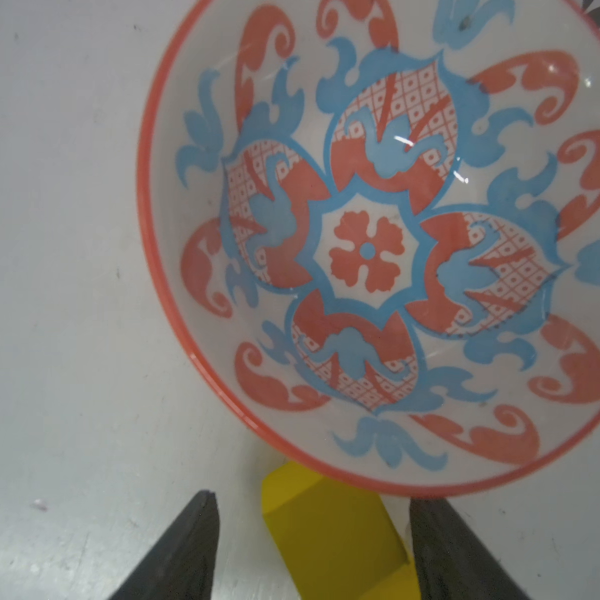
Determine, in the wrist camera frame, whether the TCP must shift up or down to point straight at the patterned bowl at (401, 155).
Up.
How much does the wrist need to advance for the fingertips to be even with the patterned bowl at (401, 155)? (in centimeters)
6.8 cm.
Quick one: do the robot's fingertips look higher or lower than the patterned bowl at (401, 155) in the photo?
Lower.
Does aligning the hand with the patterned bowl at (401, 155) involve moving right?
Yep.
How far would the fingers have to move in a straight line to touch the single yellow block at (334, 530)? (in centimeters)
1.0 cm.
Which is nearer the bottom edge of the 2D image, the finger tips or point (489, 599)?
Point (489, 599).
